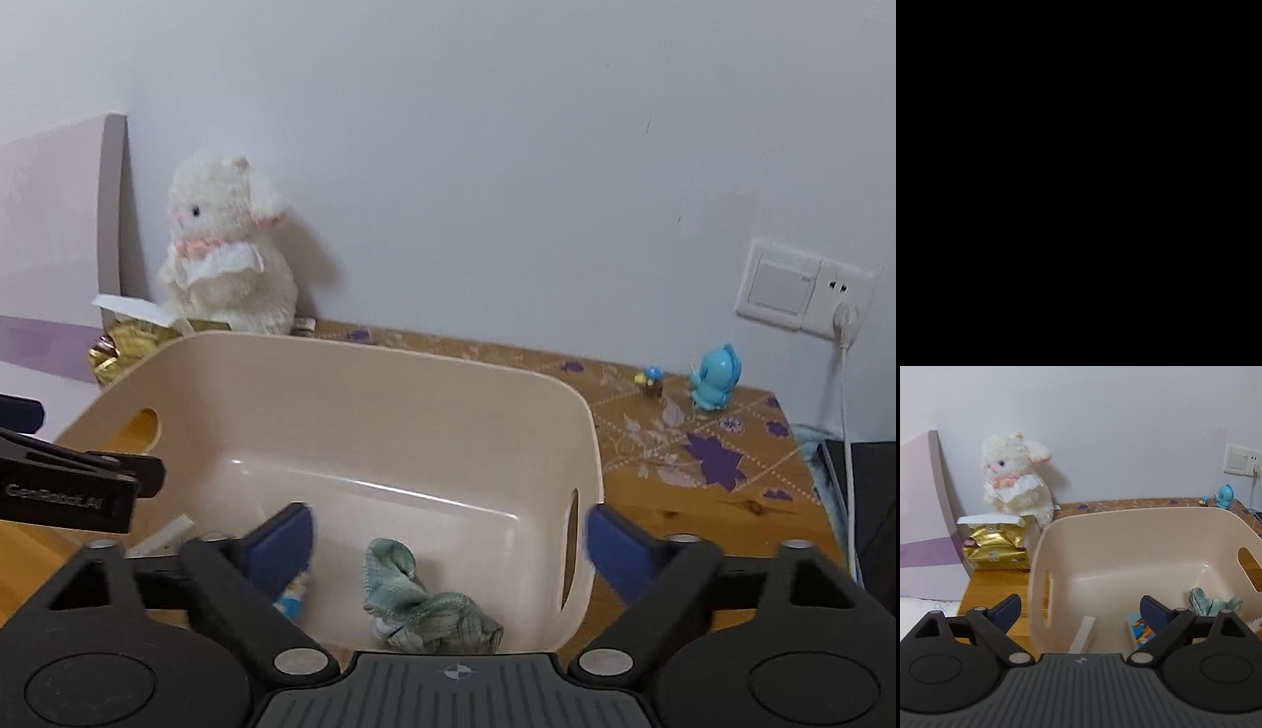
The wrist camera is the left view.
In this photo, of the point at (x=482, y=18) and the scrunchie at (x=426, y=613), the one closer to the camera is the scrunchie at (x=426, y=613).
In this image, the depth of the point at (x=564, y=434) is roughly 31.6 cm.
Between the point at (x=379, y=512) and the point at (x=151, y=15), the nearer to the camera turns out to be the point at (x=379, y=512).
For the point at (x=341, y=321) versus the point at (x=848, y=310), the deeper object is the point at (x=341, y=321).
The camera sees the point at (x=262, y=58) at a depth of 50.4 cm.
